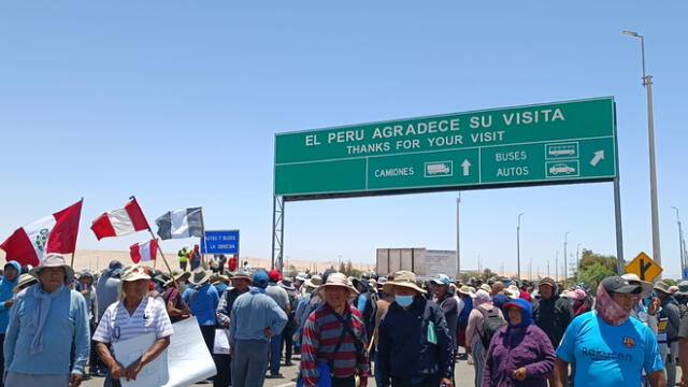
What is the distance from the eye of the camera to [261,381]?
873cm

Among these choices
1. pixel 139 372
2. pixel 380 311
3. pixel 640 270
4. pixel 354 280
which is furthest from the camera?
pixel 640 270

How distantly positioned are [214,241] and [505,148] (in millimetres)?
11530

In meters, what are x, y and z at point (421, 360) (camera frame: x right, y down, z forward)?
(0.73, 1.57, 6.18)

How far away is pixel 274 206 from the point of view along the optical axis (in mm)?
25562

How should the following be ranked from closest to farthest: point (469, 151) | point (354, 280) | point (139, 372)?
point (139, 372), point (354, 280), point (469, 151)

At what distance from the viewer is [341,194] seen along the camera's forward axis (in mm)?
24172

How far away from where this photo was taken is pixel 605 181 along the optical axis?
19844mm

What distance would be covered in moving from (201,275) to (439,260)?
2796 cm

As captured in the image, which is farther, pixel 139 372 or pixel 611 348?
pixel 139 372

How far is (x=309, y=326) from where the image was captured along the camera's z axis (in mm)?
5801

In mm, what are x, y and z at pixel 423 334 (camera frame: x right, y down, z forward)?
(747, 1336, 6234)

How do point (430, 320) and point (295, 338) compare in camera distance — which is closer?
point (430, 320)

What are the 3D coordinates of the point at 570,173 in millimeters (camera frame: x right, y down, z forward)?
(6888, -605, 20078)

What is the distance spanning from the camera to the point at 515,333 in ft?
20.1

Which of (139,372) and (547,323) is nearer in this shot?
(139,372)

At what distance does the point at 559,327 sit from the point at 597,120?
10.9 m

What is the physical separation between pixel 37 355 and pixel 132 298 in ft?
3.08

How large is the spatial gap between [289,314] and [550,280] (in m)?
6.41

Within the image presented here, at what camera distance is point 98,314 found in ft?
40.7

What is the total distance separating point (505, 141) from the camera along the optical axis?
69.2ft

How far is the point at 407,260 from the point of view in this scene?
106 feet

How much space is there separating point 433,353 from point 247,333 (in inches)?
126
